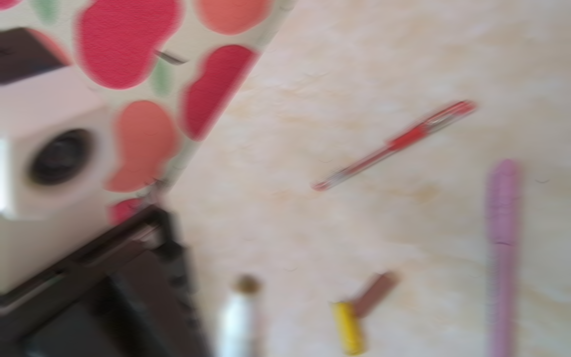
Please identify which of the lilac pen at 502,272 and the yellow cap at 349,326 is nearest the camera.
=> The lilac pen.
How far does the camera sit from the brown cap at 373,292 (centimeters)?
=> Approximately 32.6 cm.
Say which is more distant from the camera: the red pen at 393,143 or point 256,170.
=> Point 256,170.
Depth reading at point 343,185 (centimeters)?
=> Approximately 39.6 cm.
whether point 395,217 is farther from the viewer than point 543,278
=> Yes.
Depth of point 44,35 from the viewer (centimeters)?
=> Approximately 48.9 cm.
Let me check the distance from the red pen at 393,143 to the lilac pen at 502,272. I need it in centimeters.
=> Approximately 13.5 cm.
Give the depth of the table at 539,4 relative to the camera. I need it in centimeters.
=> Approximately 34.1 cm.
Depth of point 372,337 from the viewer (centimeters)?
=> Approximately 32.0 cm.
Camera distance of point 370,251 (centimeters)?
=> Approximately 35.0 cm.
